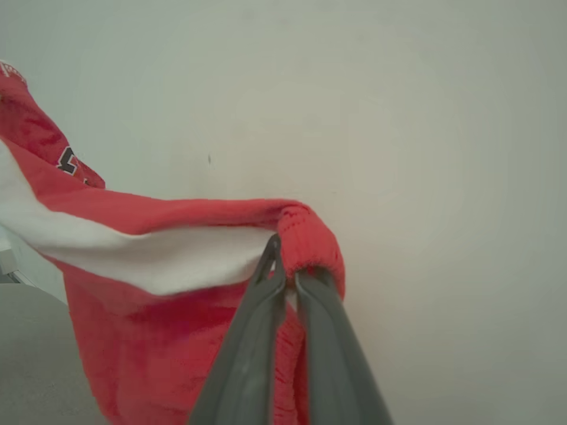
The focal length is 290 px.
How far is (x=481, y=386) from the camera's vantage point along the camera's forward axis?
0.782ft

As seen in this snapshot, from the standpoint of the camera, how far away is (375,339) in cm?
29.6

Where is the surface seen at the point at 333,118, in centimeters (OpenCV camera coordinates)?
(5.2, -9.5, 29.8)

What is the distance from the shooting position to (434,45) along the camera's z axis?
10.46 inches

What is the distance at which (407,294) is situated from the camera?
269mm

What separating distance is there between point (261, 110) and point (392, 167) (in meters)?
0.17

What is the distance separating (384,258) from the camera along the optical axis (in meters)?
0.28

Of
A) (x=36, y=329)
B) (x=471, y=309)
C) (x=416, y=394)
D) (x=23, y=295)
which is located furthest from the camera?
(x=23, y=295)

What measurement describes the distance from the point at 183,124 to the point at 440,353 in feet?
1.45

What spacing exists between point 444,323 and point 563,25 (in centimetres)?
26.6

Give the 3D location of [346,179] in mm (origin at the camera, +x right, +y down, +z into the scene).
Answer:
(64, -33, 291)

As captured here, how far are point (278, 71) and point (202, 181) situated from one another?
0.18 metres

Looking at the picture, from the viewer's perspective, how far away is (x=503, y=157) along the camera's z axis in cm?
21.1

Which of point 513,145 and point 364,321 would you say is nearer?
point 513,145

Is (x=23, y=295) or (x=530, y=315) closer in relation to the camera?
(x=530, y=315)

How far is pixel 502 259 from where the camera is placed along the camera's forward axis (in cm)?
21.9

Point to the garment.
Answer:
[160,295]

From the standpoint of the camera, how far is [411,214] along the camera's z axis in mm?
257
